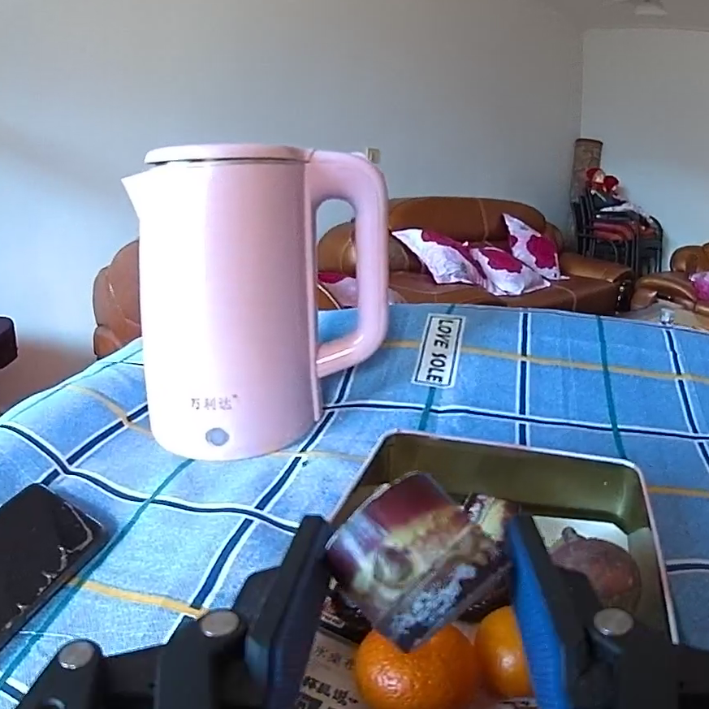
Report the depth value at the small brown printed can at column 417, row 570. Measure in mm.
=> Maybe 96 mm.
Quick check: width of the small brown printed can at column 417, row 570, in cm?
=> My estimate is 3.1 cm.
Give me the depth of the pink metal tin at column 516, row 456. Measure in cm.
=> The depth is 27.7 cm.
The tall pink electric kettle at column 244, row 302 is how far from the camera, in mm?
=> Somewhere near 308 mm.
